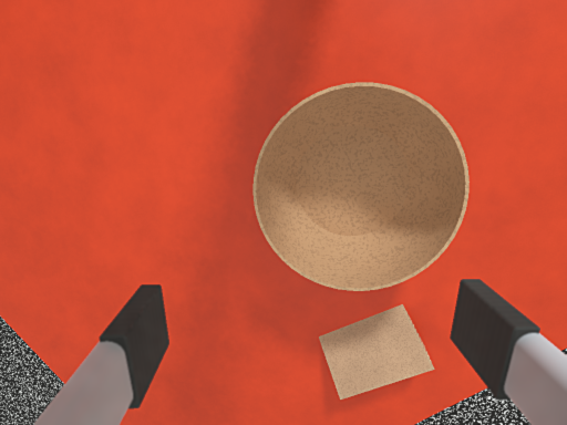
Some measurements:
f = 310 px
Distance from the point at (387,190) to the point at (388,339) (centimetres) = 16.8 centimeters
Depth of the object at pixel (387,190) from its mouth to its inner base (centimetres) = 7.4 centimeters
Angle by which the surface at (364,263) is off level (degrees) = 72 deg
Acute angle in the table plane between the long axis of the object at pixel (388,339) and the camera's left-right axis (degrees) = 29 deg
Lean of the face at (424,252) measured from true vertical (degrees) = 4 deg
